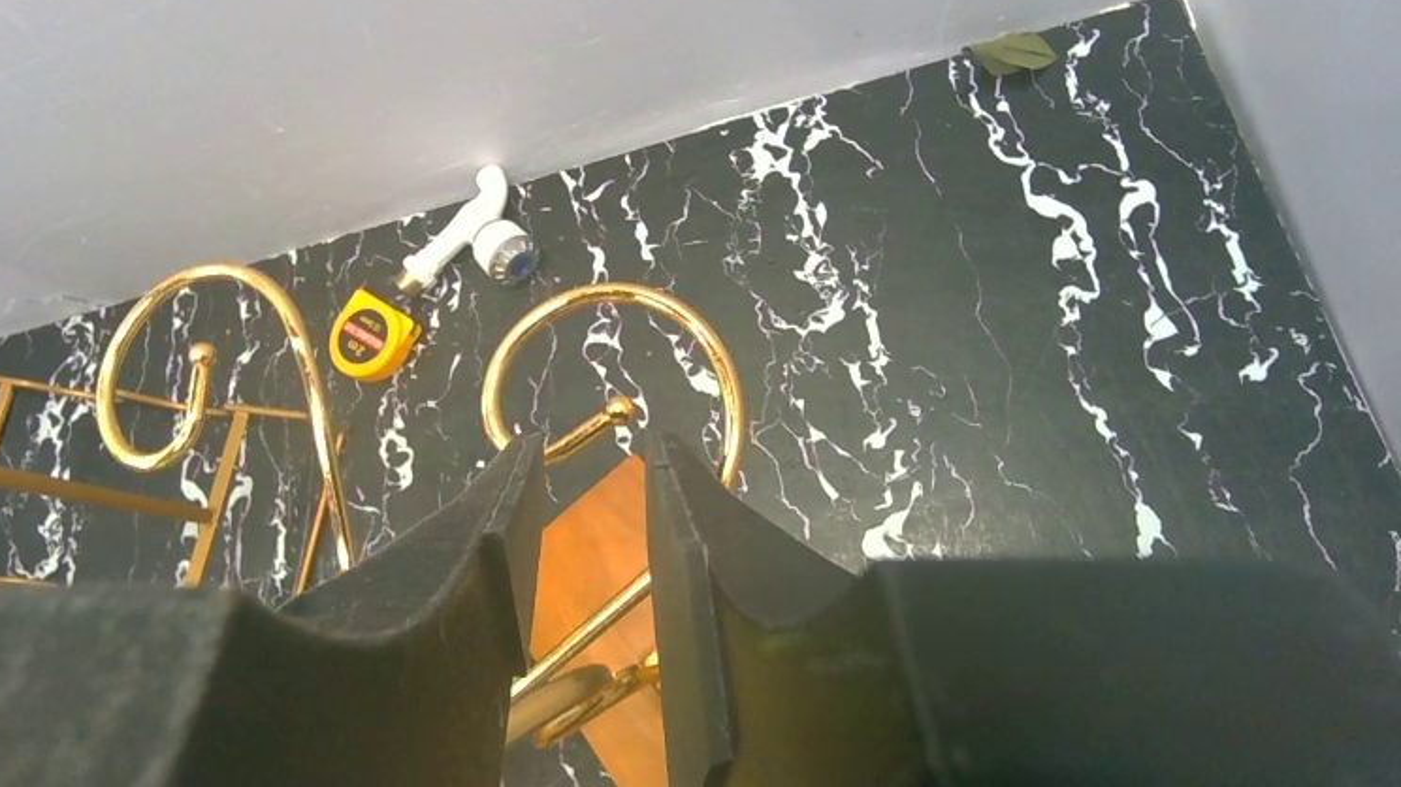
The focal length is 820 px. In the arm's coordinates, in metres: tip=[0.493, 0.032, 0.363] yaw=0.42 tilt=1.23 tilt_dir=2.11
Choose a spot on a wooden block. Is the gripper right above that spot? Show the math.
Wooden block: pixel (594, 541)
Where the gripper would land: (793, 570)
Offset right in the picture ≈ -0.110 m
Offset up in the picture ≈ 0.018 m
Picture right, in the arm's axes = (cos(yaw), sin(yaw)) = (cos(0.42), sin(0.42)) = (0.913, 0.408)
Picture up, in the arm's axes = (-sin(yaw), cos(yaw)) = (-0.408, 0.913)
Move = offset right × picture right + offset up × picture up = -0.110 × (0.913, 0.408) + 0.018 × (-0.408, 0.913) = (-0.108, -0.028) m
Target = tip + move = (0.493, 0.032) + (-0.108, -0.028) = (0.385, 0.004) m
Distance to move = √((-0.108)² + (-0.028)²) = 0.112 m
Lined up (within 0.02 m)? 0.112 ≥ 0.02, so no
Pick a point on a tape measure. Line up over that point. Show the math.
Tape measure: pixel (377, 330)
Where the gripper would land: (793, 570)
Offset right in the picture ≈ -0.267 m
Offset up in the picture ≈ 0.167 m
Picture right, in the arm's axes = (cos(yaw), sin(yaw)) = (cos(0.42), sin(0.42)) = (0.913, 0.408)
Picture up, in the arm's axes = (-sin(yaw), cos(yaw)) = (-0.408, 0.913)
Move = offset right × picture right + offset up × picture up = -0.267 × (0.913, 0.408) + 0.167 × (-0.408, 0.913) = (-0.312, 0.044) m
Target = tip + move = (0.493, 0.032) + (-0.312, 0.044) = (0.181, 0.076) m
Distance to move = √((-0.312)² + 0.044²) = 0.315 m
Lined up before moving (within 0.02 m)? 0.315 ≥ 0.02, so no
